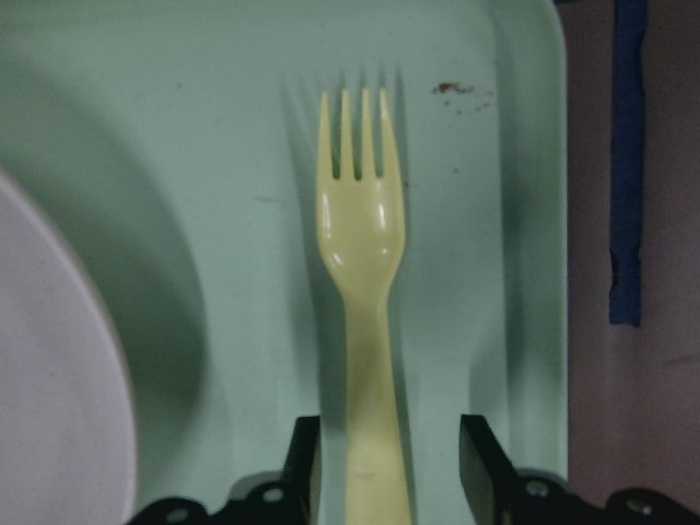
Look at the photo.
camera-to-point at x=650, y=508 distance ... 0.10 m
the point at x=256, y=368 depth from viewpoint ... 0.16 m
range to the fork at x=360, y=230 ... 0.15 m
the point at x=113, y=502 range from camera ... 0.16 m
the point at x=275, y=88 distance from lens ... 0.14 m
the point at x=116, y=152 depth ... 0.15 m
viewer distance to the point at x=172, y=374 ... 0.16 m
